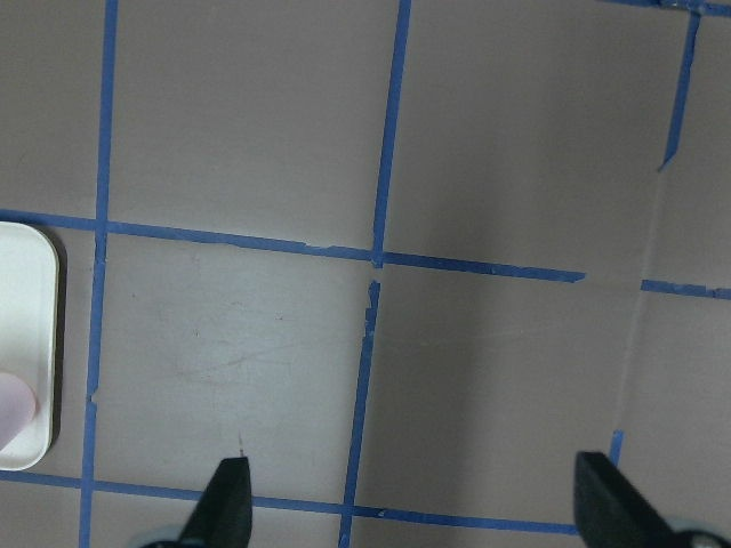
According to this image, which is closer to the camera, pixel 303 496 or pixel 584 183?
pixel 584 183

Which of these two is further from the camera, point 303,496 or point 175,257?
point 303,496

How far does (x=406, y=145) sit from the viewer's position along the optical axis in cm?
45.6

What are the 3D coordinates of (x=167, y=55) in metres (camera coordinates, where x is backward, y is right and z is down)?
(-0.443, -0.169, -0.185)

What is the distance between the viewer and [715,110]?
45.7 cm

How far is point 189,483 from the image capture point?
1.616 feet

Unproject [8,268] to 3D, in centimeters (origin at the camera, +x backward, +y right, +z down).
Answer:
(-46.0, -31.4, -0.6)

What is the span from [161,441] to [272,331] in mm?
146

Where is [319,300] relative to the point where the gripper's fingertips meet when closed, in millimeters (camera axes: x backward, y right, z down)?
(-312, -57, -35)

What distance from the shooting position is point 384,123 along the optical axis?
45.4 cm

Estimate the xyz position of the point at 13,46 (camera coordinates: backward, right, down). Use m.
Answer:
(-0.440, -0.297, -0.192)

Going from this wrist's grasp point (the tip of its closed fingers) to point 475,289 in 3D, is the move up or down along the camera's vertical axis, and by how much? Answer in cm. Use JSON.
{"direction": "up", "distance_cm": 4.6}

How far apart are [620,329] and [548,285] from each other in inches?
3.09

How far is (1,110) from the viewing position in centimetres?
44.6

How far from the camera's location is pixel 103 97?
44.7cm

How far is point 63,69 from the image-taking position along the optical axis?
0.44 metres

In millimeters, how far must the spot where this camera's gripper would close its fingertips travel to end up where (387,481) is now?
361

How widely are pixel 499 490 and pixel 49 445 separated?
419 mm

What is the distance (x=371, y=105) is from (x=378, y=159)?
0.04m

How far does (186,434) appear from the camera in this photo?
48.7 centimetres

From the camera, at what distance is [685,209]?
0.47 metres

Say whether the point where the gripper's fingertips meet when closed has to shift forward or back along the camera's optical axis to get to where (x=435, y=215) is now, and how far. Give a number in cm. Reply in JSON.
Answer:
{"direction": "forward", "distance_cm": 30.4}

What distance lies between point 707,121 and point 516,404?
0.30 m

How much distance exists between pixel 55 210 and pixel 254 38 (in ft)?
0.74
